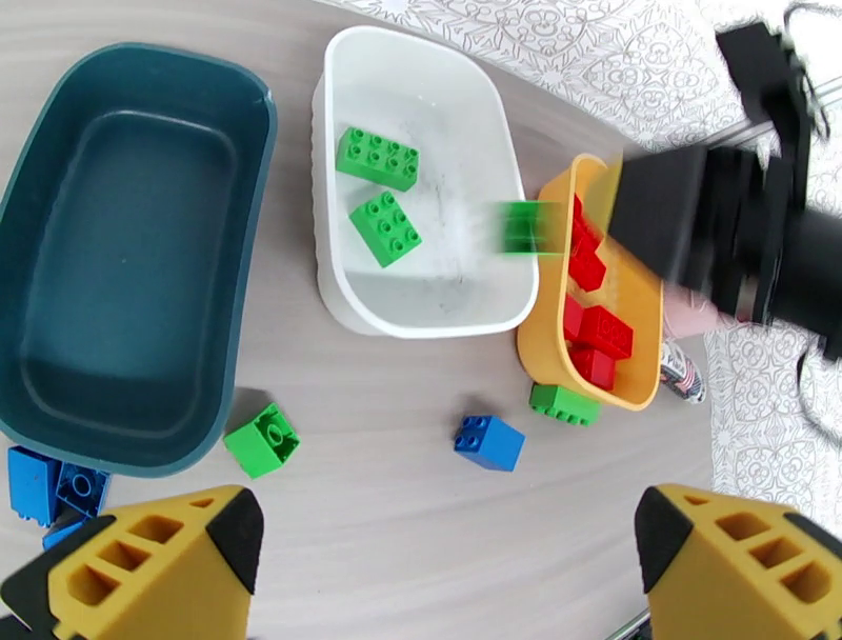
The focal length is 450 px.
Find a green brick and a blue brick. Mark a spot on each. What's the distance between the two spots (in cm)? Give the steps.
Green brick: at (563, 403), depth ≈ 36.9 cm
Blue brick: at (488, 441), depth ≈ 31.8 cm
Difference in the image plane ≈ 7.4 cm
Depth difference = 36.9 - 31.8 = 5.1 cm
Distance = √(difference in the image plane² + depth difference²) = √(7.4² + 5.1²) = 9.0 cm
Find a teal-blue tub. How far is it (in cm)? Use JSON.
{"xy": [126, 252], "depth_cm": 22.9}
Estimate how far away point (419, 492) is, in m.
0.315
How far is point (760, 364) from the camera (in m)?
0.580
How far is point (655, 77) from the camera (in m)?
0.521
